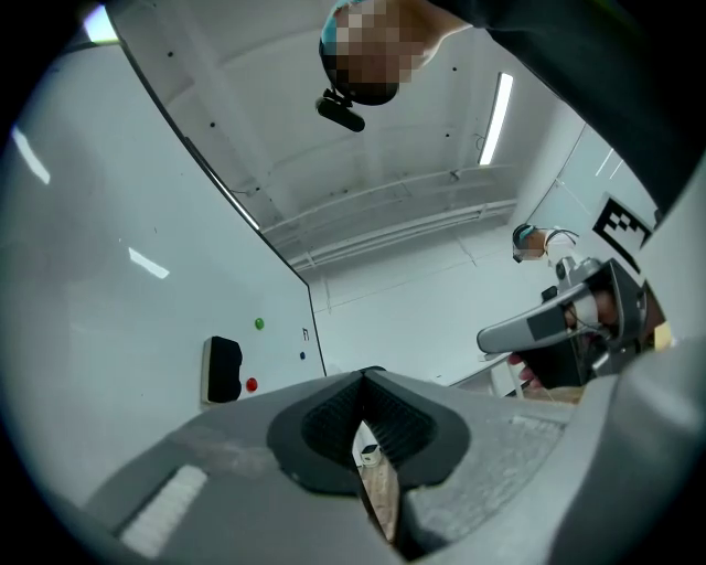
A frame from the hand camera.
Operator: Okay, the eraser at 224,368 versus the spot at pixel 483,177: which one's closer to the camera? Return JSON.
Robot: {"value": "eraser at 224,368"}
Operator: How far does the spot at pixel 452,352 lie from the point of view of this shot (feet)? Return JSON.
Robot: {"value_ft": 7}
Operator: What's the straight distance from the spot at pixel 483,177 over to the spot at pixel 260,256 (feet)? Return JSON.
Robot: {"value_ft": 14}
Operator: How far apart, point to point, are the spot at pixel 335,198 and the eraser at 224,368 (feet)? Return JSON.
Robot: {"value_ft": 10}
